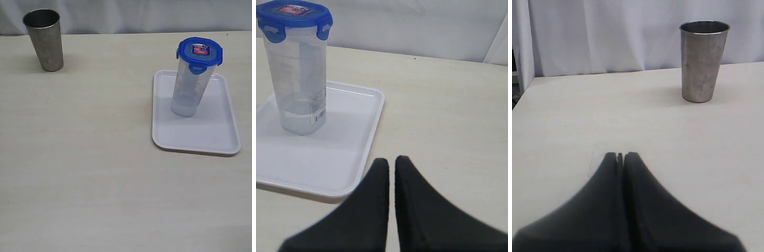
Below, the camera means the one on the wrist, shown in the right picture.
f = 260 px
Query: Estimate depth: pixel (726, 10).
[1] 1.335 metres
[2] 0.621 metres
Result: 2
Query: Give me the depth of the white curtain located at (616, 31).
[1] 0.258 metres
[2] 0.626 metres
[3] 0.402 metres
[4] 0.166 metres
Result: 2
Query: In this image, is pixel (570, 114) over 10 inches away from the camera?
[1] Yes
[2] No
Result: 1
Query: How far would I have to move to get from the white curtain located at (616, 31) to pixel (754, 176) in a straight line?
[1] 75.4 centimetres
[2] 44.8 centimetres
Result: 2
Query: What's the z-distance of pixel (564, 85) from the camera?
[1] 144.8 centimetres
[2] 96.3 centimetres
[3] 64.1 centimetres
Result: 3
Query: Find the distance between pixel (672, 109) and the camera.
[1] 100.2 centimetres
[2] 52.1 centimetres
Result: 2
